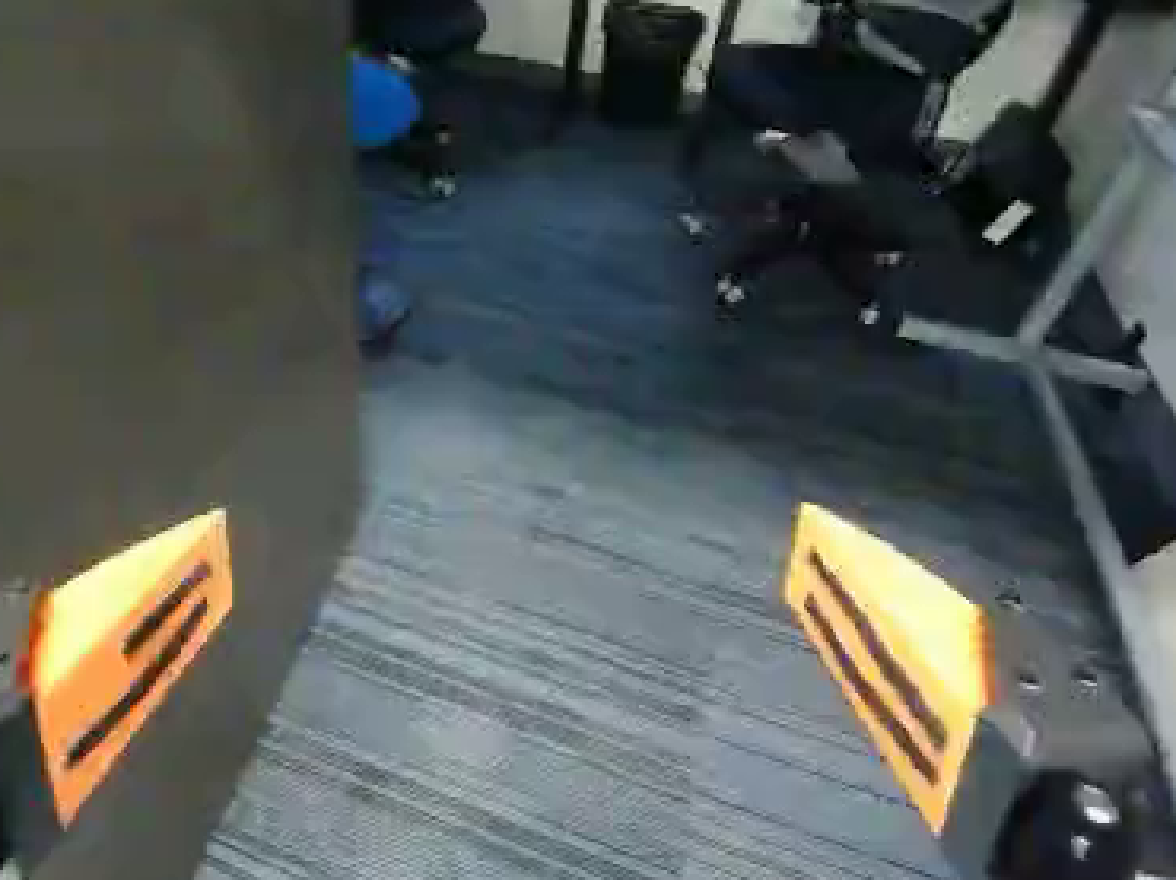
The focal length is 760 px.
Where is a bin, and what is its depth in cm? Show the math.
Position in the image: (646, 36)
Edge pixels: (604, 61), (684, 66)
Size in pixels = √((684 - 604)² + (66 - 61)²) = 80 px
Real size ≈ 29.6 cm
Distance from the camera = focal length · real size / size in pixels = 760 · 29.6 / 80 = 281.2 cm
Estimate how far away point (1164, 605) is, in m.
1.250
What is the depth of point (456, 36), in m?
2.111
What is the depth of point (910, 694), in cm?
13.2
